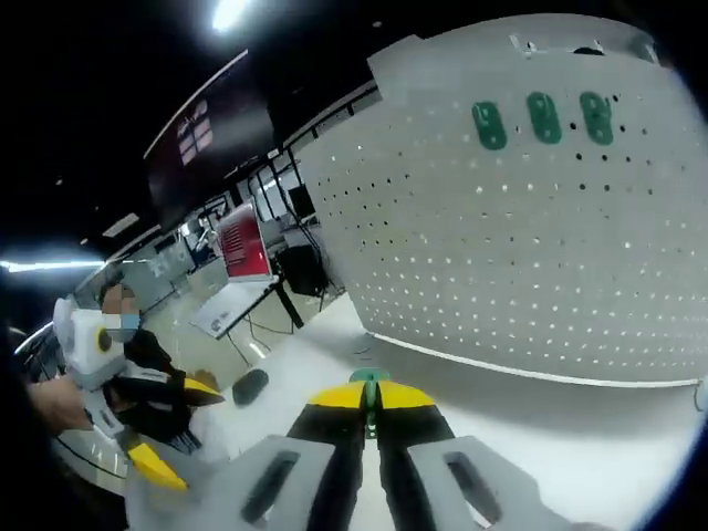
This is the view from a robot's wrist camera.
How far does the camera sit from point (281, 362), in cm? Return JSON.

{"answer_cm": 48.2}

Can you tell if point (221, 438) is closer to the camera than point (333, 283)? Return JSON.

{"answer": true}

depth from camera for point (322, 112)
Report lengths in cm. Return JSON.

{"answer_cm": 366.2}

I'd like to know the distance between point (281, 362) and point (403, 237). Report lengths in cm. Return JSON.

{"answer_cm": 39.8}

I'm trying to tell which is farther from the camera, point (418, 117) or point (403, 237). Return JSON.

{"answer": "point (403, 237)"}

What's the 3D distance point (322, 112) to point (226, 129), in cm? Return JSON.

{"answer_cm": 421.4}

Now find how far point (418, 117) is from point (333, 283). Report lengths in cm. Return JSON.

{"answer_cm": 262.6}

